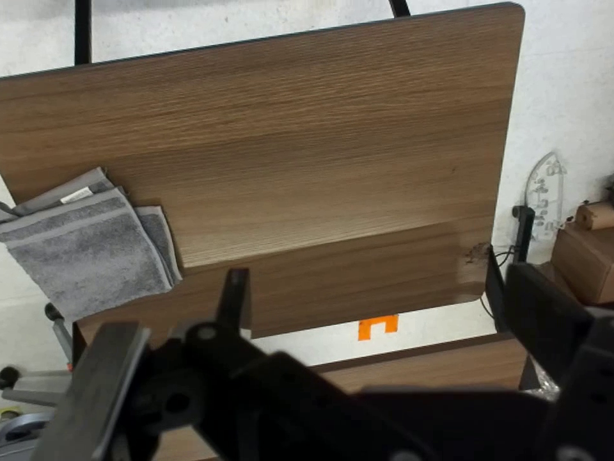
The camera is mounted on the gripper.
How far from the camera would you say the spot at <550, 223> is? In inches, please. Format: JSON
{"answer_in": 54.0}
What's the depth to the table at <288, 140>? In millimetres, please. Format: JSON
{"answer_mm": 550}
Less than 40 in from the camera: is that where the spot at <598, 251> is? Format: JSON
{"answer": false}
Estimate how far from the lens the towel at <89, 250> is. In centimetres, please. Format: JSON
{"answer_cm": 57.6}
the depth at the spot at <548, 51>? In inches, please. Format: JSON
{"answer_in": 43.1}
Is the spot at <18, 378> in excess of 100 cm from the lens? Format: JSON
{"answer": true}
